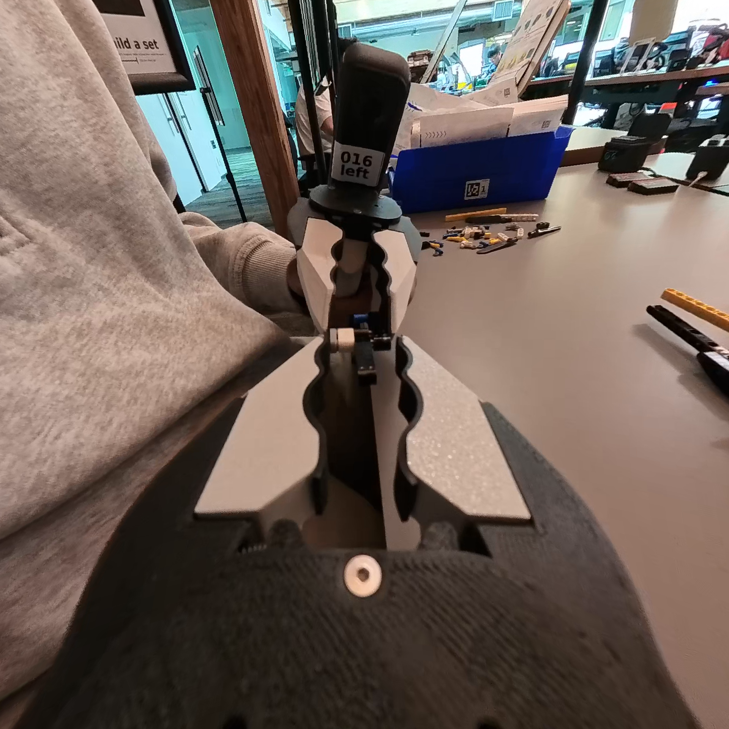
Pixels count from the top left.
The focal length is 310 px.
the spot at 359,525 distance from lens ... 179 millimeters.
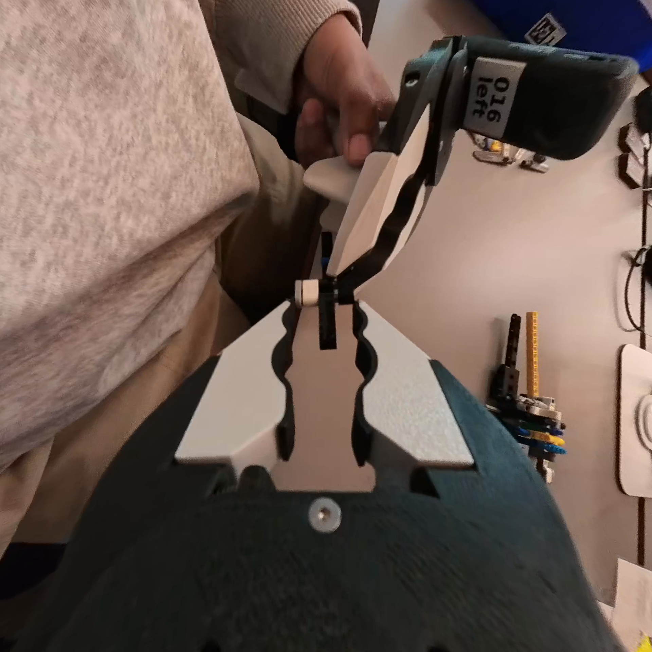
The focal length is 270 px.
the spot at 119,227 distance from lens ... 132 millimeters.
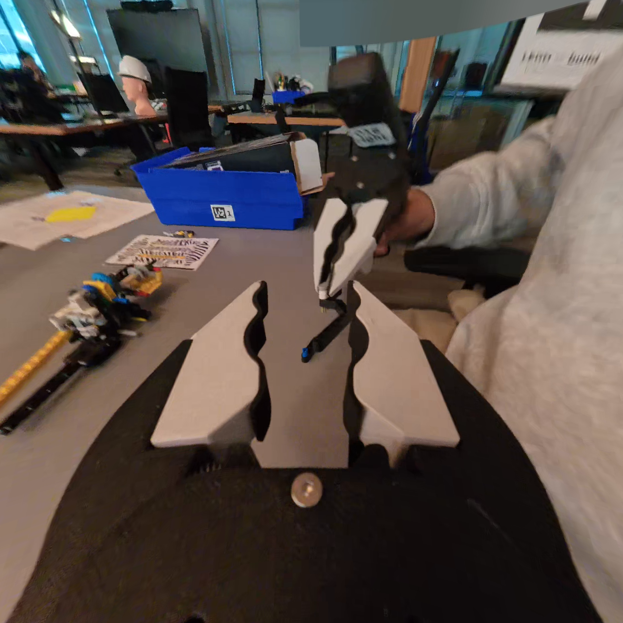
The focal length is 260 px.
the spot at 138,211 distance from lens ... 562 millimeters.
